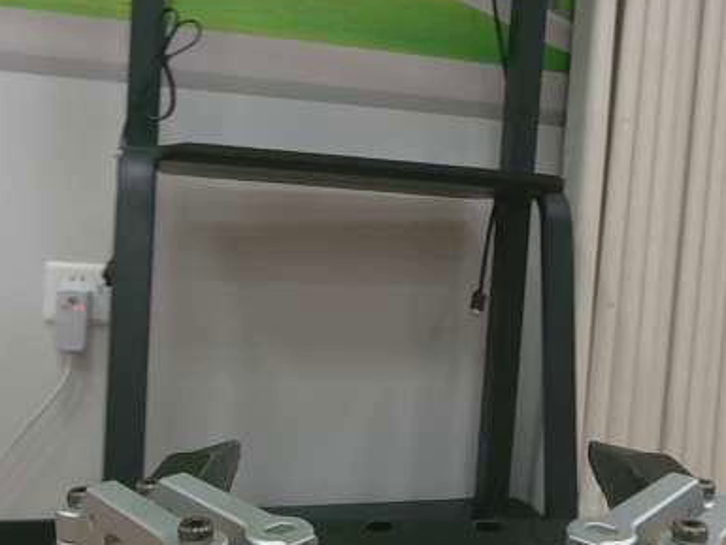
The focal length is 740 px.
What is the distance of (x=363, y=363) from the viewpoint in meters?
1.150

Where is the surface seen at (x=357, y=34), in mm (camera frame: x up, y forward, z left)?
(354, 1108, 8)

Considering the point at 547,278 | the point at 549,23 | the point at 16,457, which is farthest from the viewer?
the point at 549,23

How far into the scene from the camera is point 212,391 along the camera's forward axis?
1104mm

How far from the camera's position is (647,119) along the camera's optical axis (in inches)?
41.69

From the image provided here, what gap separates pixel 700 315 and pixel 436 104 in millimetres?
513

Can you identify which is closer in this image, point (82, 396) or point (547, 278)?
point (547, 278)

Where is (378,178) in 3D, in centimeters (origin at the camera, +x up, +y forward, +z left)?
(10.8, 85.5, -1.8)

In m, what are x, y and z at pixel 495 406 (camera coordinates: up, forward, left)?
(-0.198, 1.079, -0.194)

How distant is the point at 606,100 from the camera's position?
105.7 cm

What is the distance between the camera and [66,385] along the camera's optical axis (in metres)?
1.058

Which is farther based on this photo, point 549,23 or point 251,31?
point 549,23

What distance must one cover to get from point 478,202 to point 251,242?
359mm

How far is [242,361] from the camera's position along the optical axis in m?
1.110

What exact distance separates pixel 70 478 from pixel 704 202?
1011 millimetres

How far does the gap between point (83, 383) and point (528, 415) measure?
683 millimetres

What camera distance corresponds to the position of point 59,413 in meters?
1.059

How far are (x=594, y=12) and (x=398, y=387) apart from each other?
63.0cm

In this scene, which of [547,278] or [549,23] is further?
[549,23]

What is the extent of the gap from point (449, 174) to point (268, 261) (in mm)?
369

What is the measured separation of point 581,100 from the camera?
1.087 metres

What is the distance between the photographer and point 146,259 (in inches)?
31.67

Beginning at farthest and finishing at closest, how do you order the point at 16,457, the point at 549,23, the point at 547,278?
the point at 549,23 > the point at 16,457 > the point at 547,278
